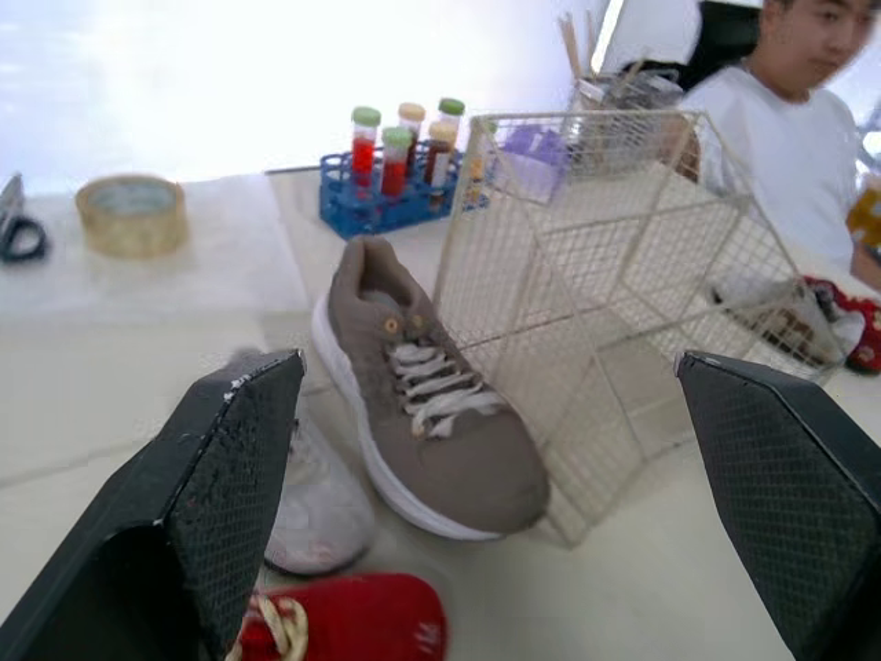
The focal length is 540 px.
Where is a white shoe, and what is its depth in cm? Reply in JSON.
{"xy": [322, 529], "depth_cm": 31.4}
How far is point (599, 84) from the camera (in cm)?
78.9
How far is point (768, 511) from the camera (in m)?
0.074
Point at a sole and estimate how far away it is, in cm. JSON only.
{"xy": [395, 495], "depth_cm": 34.2}
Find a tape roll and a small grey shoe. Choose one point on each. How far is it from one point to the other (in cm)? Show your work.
Tape roll: pixel (132, 214), depth ≈ 52.0 cm
Small grey shoe: pixel (450, 455), depth ≈ 34.4 cm
Difference across the image ≈ 36.0 cm
Depth difference = 52.0 - 34.4 = 17.6 cm
Distance = √(difference across the image² + depth difference²) = √(36.0² + 17.6²) = 40.1 cm
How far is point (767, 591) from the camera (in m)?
0.074
